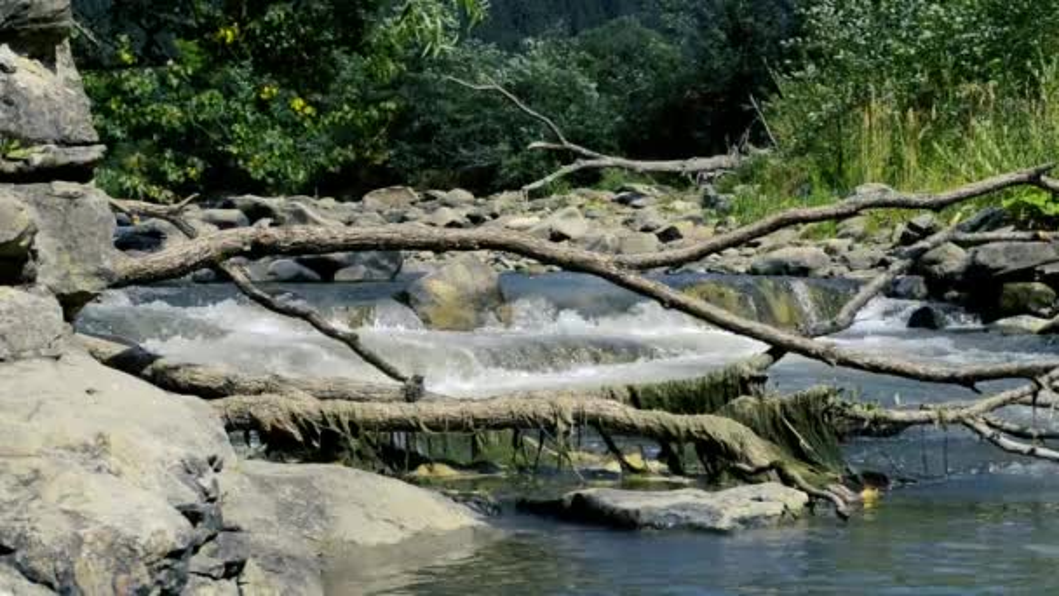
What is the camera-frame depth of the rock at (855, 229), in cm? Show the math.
Edge pixels: (836, 227), (869, 227)
Physical size parallel to the image plane ≈ 31.6 cm
Size in pixels = 869 − 836 = 33 px
Focal length ≈ 1800 px
Depth = focal length × physical size / size in pixels = 1800 × 31.6 / 33 = 1723.6 cm
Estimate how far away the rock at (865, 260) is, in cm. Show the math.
Edge pixels: (841, 258), (883, 256)
Physical size parallel to the image plane ≈ 37.0 cm
Size in pixels = √((883 − 841)² + (258 − 256)²) = 42 px
Depth = focal length × physical size / size in pixels = 1800 × 37.0 / 42 = 1585.7 cm
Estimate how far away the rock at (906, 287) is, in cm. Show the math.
Edge pixels: (885, 292), (928, 293)
Physical size parallel to the image plane ≈ 36.0 cm
Size in pixels = √((928 − 885)² + (293 − 292)²) = 43 px
Depth = focal length × physical size / size in pixels = 1800 × 36.0 / 43 = 1507.0 cm
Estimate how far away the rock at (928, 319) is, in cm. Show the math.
Edge pixels: (907, 317), (945, 320)
Physical size parallel to the image plane ≈ 29.5 cm
Size in pixels = √((945 − 907)² + (320 − 317)²) = 38 px
Depth = focal length × physical size / size in pixels = 1800 × 29.5 / 38 = 1397.4 cm
